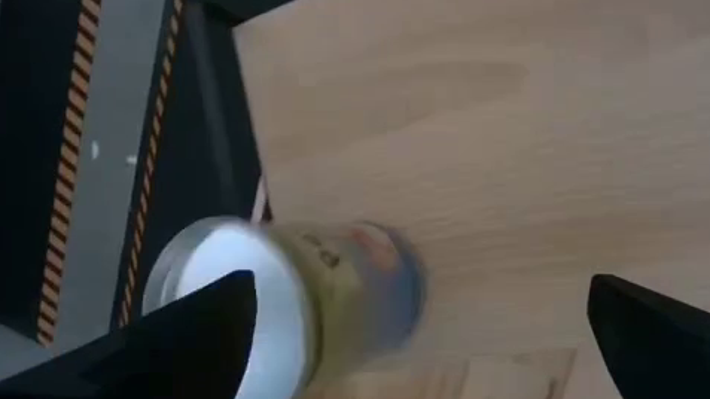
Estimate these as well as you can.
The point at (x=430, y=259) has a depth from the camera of 230mm.
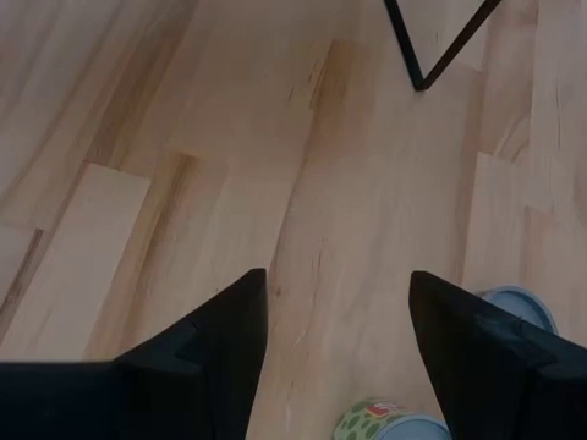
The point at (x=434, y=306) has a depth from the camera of 88mm.
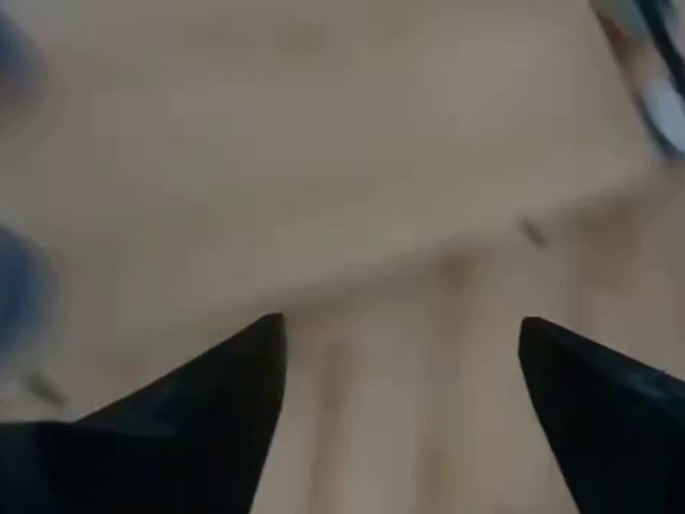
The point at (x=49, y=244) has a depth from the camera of 206mm.
